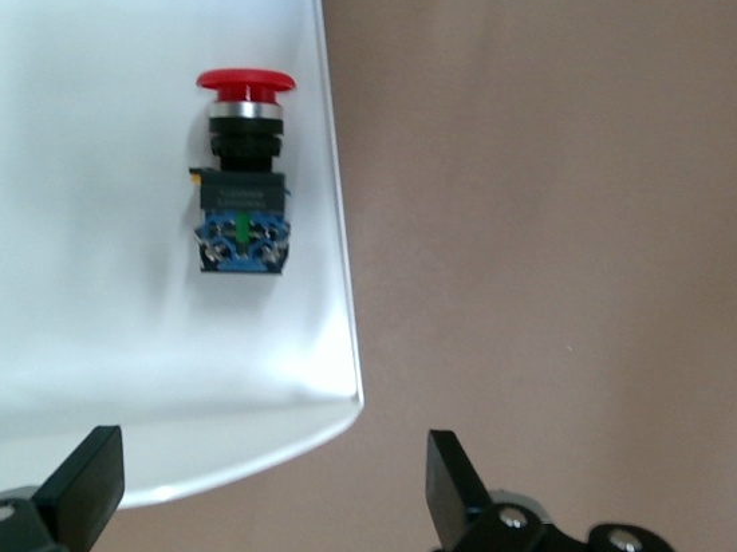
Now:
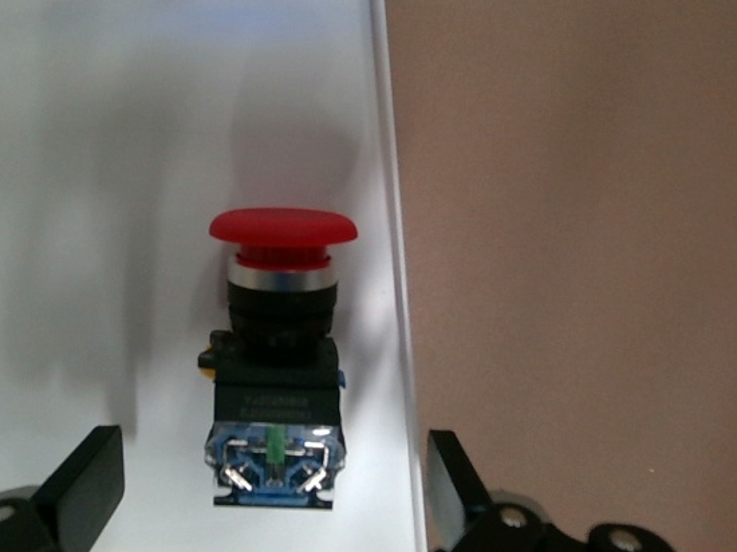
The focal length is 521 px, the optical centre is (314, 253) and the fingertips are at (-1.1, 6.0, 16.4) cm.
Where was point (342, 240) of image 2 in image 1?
[286, 88]
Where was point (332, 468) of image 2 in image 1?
[282, 246]
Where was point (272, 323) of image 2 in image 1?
[238, 138]
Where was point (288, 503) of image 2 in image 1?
[252, 269]
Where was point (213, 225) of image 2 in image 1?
[198, 79]
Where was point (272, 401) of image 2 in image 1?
[239, 195]
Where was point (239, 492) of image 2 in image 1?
[218, 263]
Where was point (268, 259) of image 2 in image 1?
[235, 95]
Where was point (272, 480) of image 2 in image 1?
[241, 255]
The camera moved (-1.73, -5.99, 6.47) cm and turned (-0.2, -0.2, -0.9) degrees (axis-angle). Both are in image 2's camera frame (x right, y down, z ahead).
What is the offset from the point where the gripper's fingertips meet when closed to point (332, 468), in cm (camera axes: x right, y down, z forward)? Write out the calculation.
Same point in image 1: (282, 246)
Lens distortion: small
Without the rotation = (282, 246) rotated by (0.2, 0.2, 0.9) degrees = (284, 244)
Parallax in y = 244 − 468 = -224 px
Pixels from centre = 244 − 253 = -9 px
Depth = (focal length × move down − pixels from centre × move ahead) / parallax = (521 × (-5.99) − (-9) × 6.47) / (-224) = (-3120.79 − (-58.23)) / (-224) = -3062.56 / (-224) = 13.7 cm
Right of the camera = (x − centre x) × depth / focal length = (332 − 314) × 13.7 / 521 = 0.5 cm
Down from the camera = (y − centre y) × depth / focal length = (468 − 253) × 13.7 / 521 = 5.7 cm
Offset = (right, down, depth) − fingertips = (0.5, 5.7, 13.7) − (-1.1, 6.0, 16.4) = (1.6, -0.3, -2.7) cm
Would the fingertips close on that exact spot? maybe
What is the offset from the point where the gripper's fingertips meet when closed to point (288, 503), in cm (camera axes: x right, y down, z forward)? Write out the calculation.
Same point in image 1: (252, 269)
Lens distortion: small
Without the rotation = (252, 269) rotated by (0.2, 0.2, 0.9) degrees = (254, 266)
Parallax in y = 266 − 503 = -237 px
Pixels from centre = 266 − 253 = 13 px
Depth = (focal length × move down − pixels from centre × move ahead) / parallax = (521 × (-5.99) − 13 × 6.47) / (-237) = (-3120.79 − 84.11) / (-237) = -3204.9 / (-237) = 13.5 cm
Right of the camera = (x − centre x) × depth / focal length = (288 − 314) × 13.5 / 521 = -0.7 cm
Down from the camera = (y − centre y) × depth / focal length = (503 − 253) × 13.5 / 521 = 6.5 cm
Offset = (right, down, depth) − fingertips = (-0.7, 6.5, 13.5) − (-1.1, 6.0, 16.4) = (0.4, 0.5, -2.9) cm
Would the fingertips close on that exact spot? maybe
